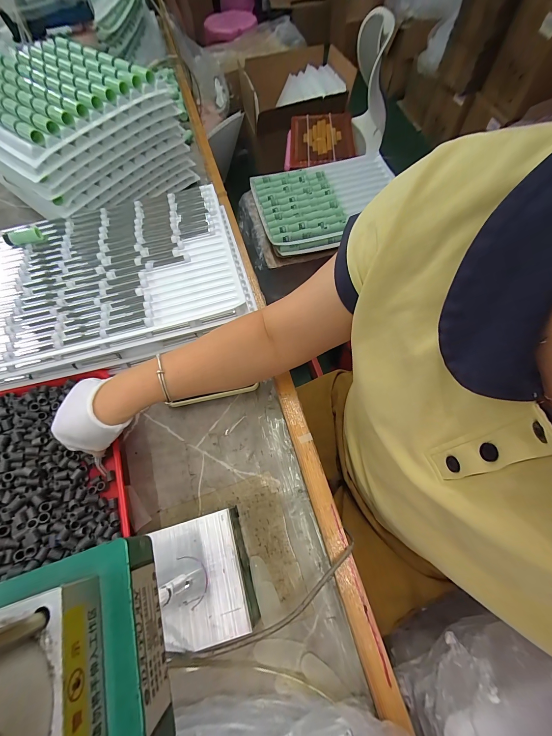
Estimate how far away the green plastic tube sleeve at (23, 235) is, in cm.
50.8
